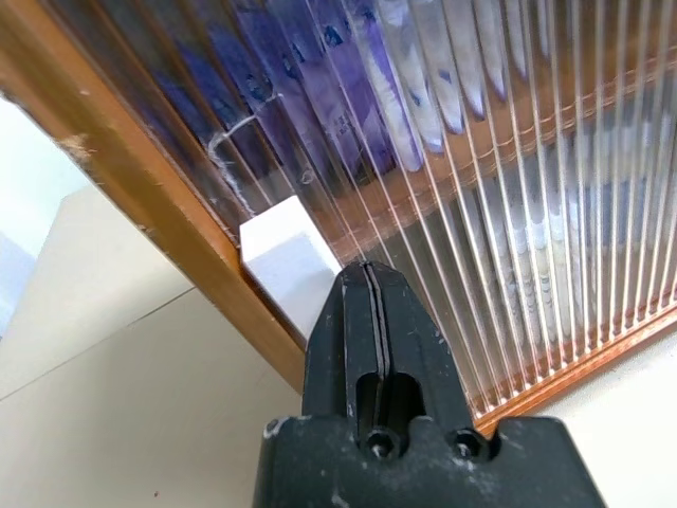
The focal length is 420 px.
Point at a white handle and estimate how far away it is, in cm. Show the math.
Position in the image: (288, 265)
Opposite edges: (263, 288), (328, 247)
Apparent span = √((328 - 263)² + (288 - 247)²) = 77 px
Actual span ≈ 1.8 cm
Depth = focal length · actual span / apparent span = 420 · 1.8 / 77 = 9.8 cm
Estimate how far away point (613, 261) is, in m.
0.16
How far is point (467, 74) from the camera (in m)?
0.10
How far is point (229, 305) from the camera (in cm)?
10.2
